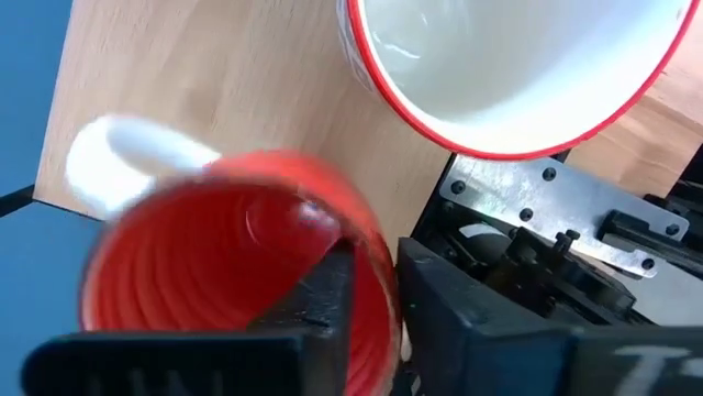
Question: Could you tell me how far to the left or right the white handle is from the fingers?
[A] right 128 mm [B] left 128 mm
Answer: [B]

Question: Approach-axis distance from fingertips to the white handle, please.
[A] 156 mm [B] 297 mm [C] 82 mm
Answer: [C]

